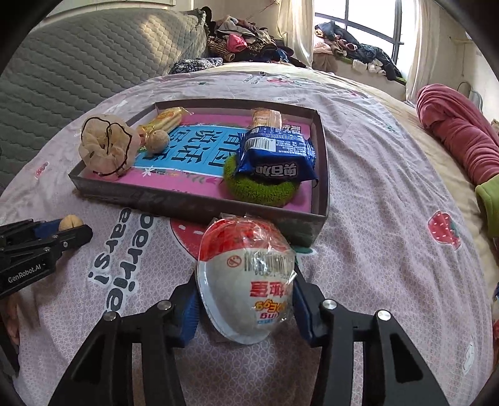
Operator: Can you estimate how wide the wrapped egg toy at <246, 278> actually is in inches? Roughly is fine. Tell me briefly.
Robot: Maybe 2 in.
